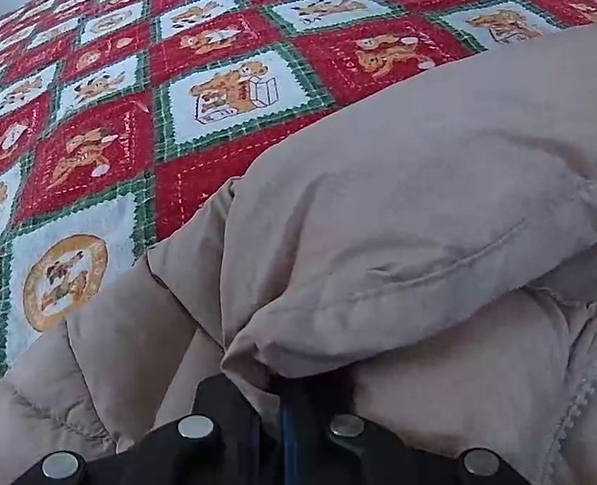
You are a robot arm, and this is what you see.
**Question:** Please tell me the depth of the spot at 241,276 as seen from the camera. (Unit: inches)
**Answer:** about 5 in

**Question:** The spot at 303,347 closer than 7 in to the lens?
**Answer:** yep

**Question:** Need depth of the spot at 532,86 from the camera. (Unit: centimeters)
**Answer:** about 10 cm

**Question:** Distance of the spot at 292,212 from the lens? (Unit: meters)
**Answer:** about 0.11 m

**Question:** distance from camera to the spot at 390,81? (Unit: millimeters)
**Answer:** about 225 mm

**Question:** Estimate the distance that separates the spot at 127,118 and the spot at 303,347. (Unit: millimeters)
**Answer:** about 221 mm

